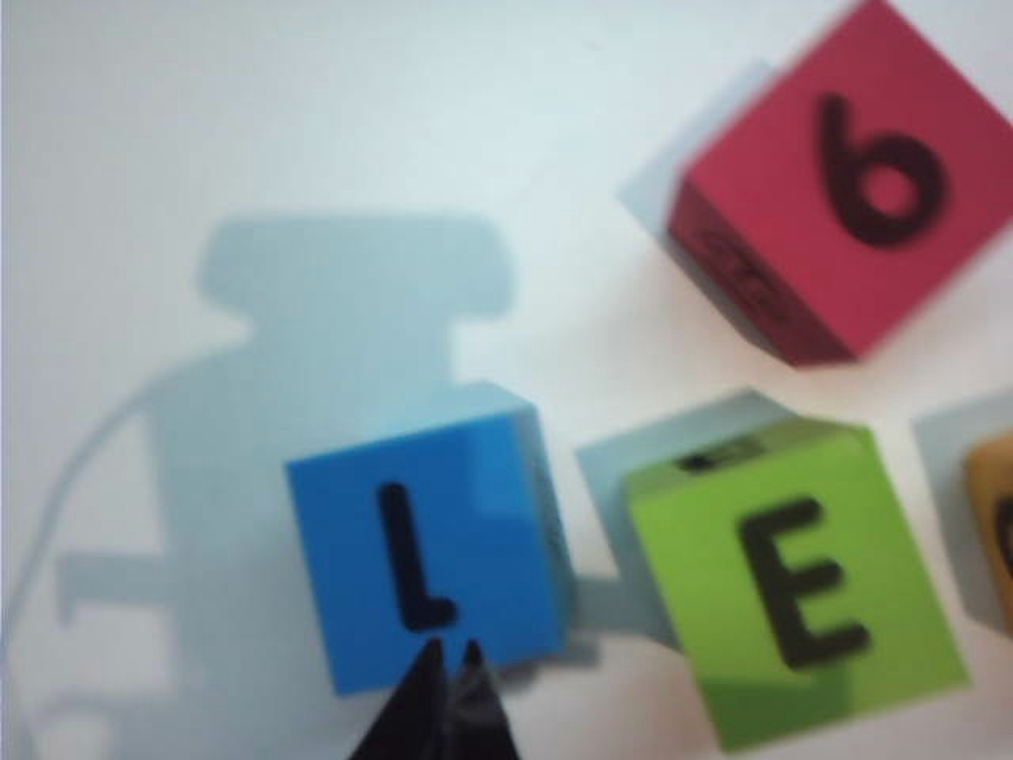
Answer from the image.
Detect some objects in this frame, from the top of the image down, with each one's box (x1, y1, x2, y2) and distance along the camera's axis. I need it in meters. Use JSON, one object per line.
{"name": "red number cube", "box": [670, 0, 1013, 364], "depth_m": 0.138}
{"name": "blue letter cube", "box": [286, 383, 571, 694], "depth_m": 0.149}
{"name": "green letter cube", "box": [625, 418, 966, 750], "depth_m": 0.139}

